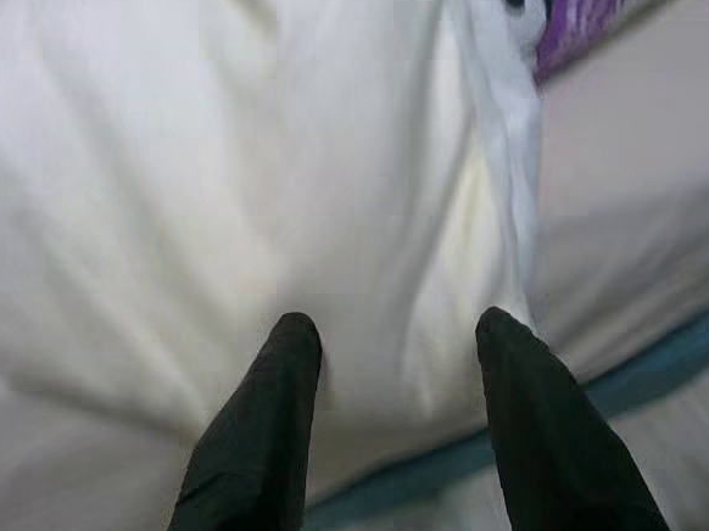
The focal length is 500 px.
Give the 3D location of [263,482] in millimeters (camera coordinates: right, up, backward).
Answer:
(-11, -27, -62)

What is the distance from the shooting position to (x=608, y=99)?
293 mm

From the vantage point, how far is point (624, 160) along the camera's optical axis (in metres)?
0.269

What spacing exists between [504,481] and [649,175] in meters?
0.252

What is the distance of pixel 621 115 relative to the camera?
0.286 m

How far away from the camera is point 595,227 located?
10.84 inches

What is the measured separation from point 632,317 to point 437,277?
307 millimetres

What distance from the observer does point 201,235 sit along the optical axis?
11.5cm

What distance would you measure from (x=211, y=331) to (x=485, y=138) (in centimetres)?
10.3

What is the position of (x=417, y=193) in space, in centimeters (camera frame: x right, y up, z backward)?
(1.7, 2.0, -13.6)

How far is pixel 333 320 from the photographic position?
11.1 cm

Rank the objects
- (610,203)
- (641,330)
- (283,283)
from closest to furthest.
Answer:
(283,283) < (610,203) < (641,330)

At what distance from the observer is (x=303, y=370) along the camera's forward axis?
0.085m

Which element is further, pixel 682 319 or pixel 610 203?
pixel 682 319

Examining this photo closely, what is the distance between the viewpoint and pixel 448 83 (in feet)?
0.494

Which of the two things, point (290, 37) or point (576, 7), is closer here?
point (290, 37)

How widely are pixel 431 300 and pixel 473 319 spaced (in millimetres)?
12

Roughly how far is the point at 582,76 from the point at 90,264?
0.988 feet

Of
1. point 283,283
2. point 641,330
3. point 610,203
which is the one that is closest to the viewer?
point 283,283

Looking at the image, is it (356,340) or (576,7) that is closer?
(356,340)

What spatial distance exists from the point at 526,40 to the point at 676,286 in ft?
0.710

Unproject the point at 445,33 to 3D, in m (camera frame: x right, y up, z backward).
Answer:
(0.028, 0.071, -0.153)

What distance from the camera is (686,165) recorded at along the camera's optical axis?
27.7 cm
